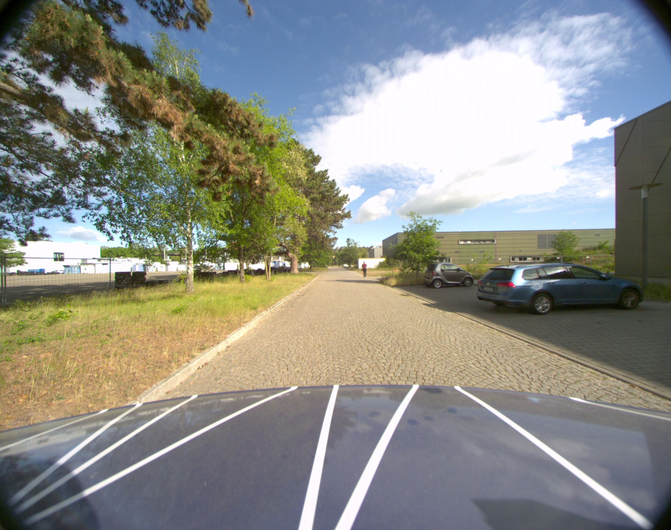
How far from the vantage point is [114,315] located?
20.6 feet

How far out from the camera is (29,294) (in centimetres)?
1489

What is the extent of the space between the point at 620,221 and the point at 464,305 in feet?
51.1

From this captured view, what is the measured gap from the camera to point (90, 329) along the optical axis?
5.08 metres

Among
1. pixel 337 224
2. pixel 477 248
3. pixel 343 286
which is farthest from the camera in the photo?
pixel 477 248

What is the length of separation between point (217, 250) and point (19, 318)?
10981 millimetres

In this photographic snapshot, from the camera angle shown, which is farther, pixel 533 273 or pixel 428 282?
pixel 428 282

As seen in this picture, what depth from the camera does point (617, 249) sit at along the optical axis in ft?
51.4

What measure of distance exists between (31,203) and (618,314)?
18069 mm

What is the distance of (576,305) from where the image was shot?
677cm

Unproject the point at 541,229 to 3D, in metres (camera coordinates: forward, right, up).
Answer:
(69.31, 60.11, 11.22)

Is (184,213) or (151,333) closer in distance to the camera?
(151,333)

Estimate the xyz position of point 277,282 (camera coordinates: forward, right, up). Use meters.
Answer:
(17.99, -4.54, -1.11)

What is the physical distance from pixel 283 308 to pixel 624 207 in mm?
22330

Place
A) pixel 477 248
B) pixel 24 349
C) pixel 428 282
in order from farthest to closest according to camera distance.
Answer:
1. pixel 477 248
2. pixel 428 282
3. pixel 24 349

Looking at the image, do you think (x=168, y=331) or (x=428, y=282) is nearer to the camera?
(x=168, y=331)

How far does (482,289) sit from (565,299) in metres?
2.04

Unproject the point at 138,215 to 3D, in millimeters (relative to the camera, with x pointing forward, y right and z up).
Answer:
(9729, -8201, 2138)

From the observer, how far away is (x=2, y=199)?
7024 millimetres

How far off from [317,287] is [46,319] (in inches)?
532

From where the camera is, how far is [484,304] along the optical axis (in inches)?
310

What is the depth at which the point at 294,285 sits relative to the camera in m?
16.3

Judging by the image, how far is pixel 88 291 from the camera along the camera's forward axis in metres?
16.2
